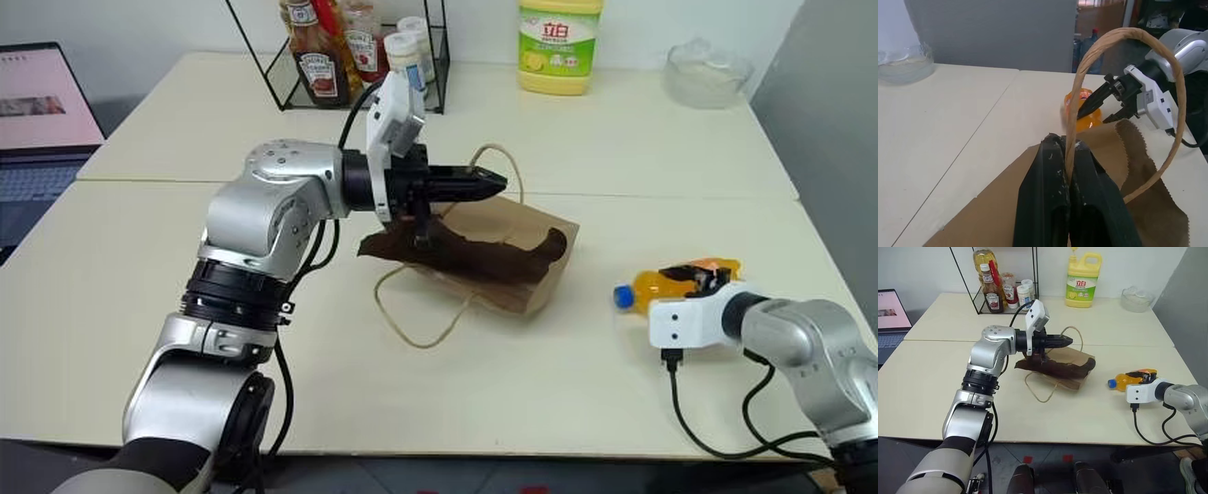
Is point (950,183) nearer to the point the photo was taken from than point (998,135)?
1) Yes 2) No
1

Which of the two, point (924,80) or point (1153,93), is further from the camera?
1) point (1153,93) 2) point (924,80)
2

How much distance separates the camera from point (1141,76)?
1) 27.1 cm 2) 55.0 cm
1

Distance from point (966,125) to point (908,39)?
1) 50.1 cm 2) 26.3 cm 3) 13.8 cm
1

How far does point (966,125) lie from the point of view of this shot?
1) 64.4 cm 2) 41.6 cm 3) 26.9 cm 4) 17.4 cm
2

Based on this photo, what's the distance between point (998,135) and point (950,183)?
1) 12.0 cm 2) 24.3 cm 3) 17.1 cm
1

